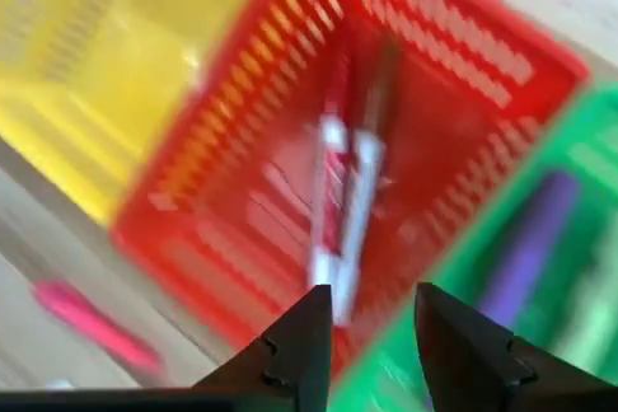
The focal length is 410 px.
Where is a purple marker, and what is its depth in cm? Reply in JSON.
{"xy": [547, 211], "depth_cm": 16.6}
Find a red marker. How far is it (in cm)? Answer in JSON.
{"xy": [60, 298], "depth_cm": 23.5}
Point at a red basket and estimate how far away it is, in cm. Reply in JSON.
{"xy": [212, 228], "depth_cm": 20.7}
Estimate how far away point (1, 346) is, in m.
0.258
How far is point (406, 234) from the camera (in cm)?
19.4
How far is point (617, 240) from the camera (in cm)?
16.2
